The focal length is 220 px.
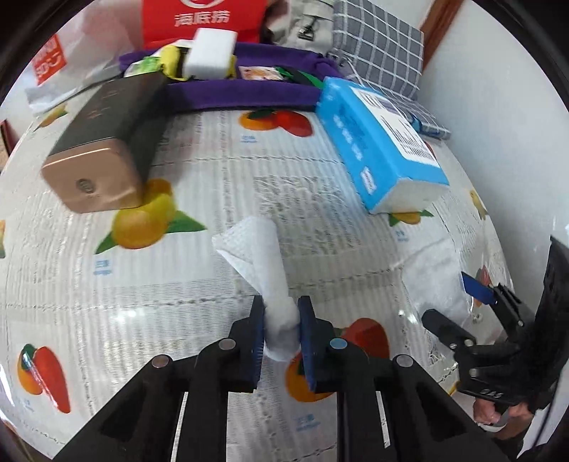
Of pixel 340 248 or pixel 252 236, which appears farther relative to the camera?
pixel 340 248

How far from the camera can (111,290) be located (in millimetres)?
113

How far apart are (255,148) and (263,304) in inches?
5.80

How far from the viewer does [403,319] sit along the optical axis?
153mm

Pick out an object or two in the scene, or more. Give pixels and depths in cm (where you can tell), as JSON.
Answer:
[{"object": "gold-ended dark box", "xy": [103, 149]}, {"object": "white sponge", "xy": [210, 53]}, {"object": "purple towel", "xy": [242, 92], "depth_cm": 19.1}, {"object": "rolled white paper towel", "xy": [261, 256], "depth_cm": 13.1}]

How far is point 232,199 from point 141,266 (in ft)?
0.276

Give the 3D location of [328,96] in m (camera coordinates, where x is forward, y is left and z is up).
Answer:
(0.196, -0.053, 0.167)

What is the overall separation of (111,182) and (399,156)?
8.43 inches

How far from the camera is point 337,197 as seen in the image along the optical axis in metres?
0.187

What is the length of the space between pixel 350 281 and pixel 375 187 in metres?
0.082

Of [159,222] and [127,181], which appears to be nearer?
[127,181]

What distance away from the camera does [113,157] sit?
0.309 ft

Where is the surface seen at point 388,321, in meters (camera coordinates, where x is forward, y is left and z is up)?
(0.150, -0.084, -0.058)

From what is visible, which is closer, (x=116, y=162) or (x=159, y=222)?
(x=116, y=162)

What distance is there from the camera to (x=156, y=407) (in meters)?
0.043

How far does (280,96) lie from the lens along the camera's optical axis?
0.205m

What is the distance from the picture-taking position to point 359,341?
139 millimetres

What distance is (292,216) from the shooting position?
0.166m
